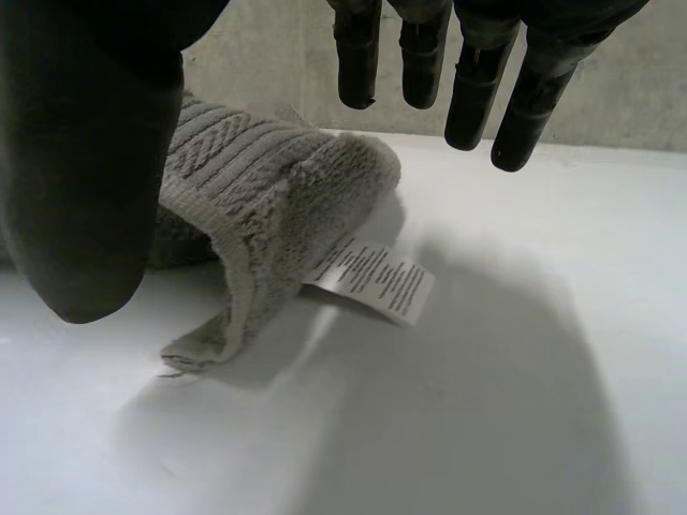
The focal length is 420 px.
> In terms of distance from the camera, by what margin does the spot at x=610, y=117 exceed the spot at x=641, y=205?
roughly 11.1 centimetres
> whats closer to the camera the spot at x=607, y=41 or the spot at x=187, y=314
the spot at x=187, y=314
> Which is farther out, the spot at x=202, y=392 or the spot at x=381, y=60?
the spot at x=381, y=60
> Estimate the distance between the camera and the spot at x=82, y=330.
roughly 33.8 centimetres
